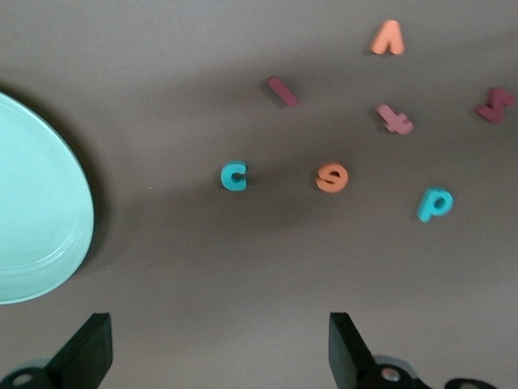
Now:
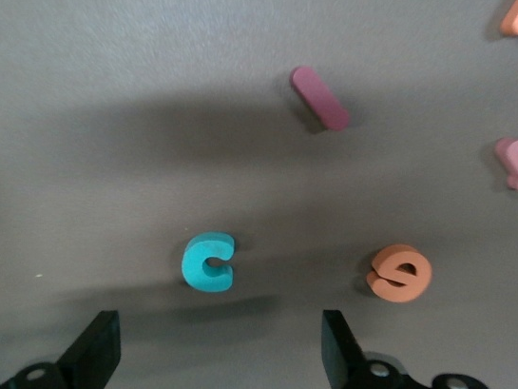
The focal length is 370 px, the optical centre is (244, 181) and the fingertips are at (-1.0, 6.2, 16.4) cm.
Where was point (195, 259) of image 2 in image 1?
[227, 173]
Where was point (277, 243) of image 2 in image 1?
[267, 164]
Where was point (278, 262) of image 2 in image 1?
[269, 174]
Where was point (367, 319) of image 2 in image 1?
[318, 203]
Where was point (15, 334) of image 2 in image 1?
[141, 218]
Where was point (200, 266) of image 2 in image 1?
[229, 177]
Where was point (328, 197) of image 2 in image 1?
[291, 139]
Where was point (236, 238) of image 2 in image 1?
[247, 163]
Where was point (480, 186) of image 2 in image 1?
[370, 129]
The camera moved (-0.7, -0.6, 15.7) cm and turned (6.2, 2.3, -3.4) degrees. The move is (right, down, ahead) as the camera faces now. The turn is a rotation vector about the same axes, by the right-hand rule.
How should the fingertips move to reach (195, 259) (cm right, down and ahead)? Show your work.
Same point in image 1: (227, 173)
Lens distortion: small
Corrected for the turn = (227, 173) rotated by (-6.2, -2.3, 3.4) degrees = (211, 212)
Disparity in y = 212 - 259 = -47 px
Pixels from centre = 212 - 181 = 31 px
Depth = (focal length * move down - pixels from centre * move ahead) / disparity = (370 * (-0.6) - 31 * 15.7) / (-47) = (-222 - 486.7) / (-47) = -708.7 / (-47) = 15.1 cm
Right of the camera = (x - centre x) * depth / focal length = (195 - 244) * 15.1 / 370 = -2.0 cm
Down from the camera = (y - centre y) * depth / focal length = (259 - 181) * 15.1 / 370 = 3.2 cm
From the fingertips = (right, down, depth) - fingertips = (-2.0, 3.2, 15.1) - (-1.0, 6.2, 16.4) = (-1.0, -3.0, -1.3) cm
Between the fingers? no
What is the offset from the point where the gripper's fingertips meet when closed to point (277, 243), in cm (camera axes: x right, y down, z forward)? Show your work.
Same point in image 1: (267, 164)
Lens distortion: small
Corrected for the turn = (267, 164) rotated by (-6.2, -2.3, 3.4) degrees = (252, 205)
Disparity in y = 205 - 243 = -38 px
Pixels from centre = 205 - 181 = 24 px
Depth = (focal length * move down - pixels from centre * move ahead) / disparity = (370 * (-0.6) - 24 * 15.7) / (-38) = (-222 - 376.8) / (-38) = -598.8 / (-38) = 15.8 cm
Right of the camera = (x - centre x) * depth / focal length = (277 - 244) * 15.8 / 370 = 1.4 cm
Down from the camera = (y - centre y) * depth / focal length = (243 - 181) * 15.8 / 370 = 2.6 cm
From the fingertips = (right, down, depth) - fingertips = (1.4, 2.6, 15.8) - (-1.0, 6.2, 16.4) = (2.4, -3.6, -0.6) cm
Between the fingers? no
